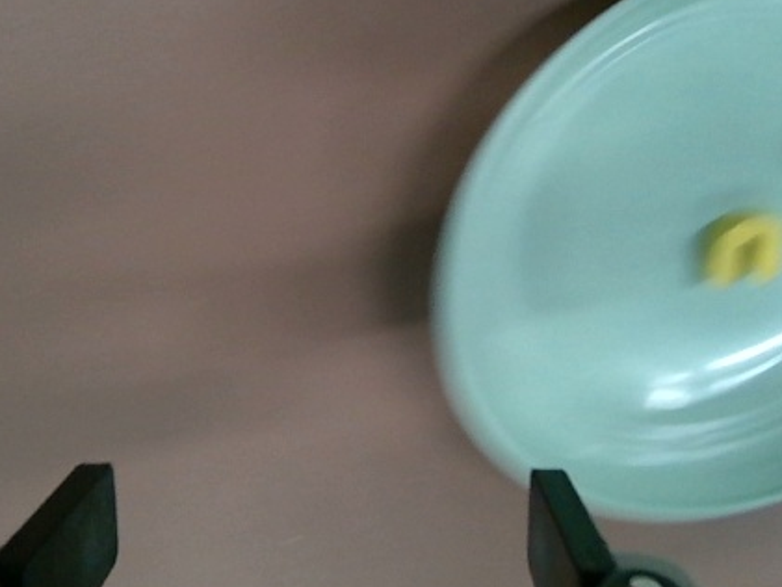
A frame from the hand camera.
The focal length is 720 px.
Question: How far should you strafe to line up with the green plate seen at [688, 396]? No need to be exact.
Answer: right by 13 cm

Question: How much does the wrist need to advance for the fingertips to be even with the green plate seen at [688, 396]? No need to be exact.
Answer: about 9 cm

